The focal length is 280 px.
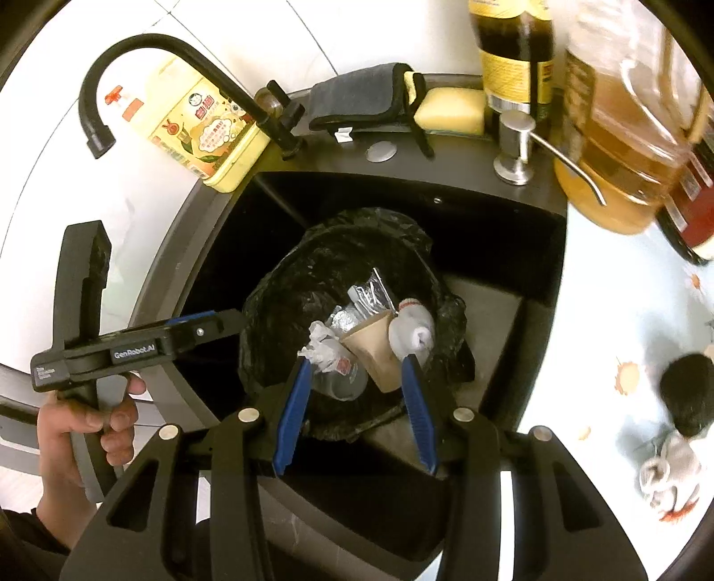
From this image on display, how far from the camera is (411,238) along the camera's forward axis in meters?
0.289

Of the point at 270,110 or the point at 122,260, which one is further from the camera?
the point at 270,110

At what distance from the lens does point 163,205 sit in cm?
33.7

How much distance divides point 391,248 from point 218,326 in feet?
0.708

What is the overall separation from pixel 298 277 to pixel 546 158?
0.340 m

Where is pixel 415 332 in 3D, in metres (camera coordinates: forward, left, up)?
(0.263, -0.060, -0.035)

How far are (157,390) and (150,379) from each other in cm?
3.6

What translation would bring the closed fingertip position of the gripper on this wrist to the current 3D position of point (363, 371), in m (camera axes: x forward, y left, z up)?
(0.221, -0.010, -0.061)

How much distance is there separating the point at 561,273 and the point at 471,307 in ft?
0.652

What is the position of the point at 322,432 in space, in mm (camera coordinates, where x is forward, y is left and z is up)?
(247, 31, -134)

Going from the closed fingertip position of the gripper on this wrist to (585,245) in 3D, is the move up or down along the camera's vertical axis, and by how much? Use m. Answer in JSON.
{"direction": "up", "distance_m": 0.076}

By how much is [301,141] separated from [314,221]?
144 millimetres

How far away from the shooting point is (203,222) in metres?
0.381

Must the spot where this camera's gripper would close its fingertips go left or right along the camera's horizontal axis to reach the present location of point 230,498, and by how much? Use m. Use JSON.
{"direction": "left", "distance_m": 0.030}

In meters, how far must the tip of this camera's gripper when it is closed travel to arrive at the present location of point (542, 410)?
0.130

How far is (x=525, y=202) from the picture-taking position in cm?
18.8

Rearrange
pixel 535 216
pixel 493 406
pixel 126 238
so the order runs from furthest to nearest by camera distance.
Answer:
pixel 126 238 > pixel 493 406 > pixel 535 216

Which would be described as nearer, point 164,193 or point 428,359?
point 428,359

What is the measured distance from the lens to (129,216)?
29.5 cm

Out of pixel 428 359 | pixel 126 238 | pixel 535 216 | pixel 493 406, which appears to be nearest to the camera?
pixel 535 216

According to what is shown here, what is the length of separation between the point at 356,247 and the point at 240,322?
0.213m

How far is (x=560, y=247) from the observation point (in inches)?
6.82

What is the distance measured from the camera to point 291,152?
1.089 feet

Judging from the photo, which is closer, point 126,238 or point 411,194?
point 411,194

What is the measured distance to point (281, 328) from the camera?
374 mm

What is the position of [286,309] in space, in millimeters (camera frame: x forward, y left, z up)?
(386, 97, -19)

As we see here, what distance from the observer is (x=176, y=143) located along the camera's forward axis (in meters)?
0.264
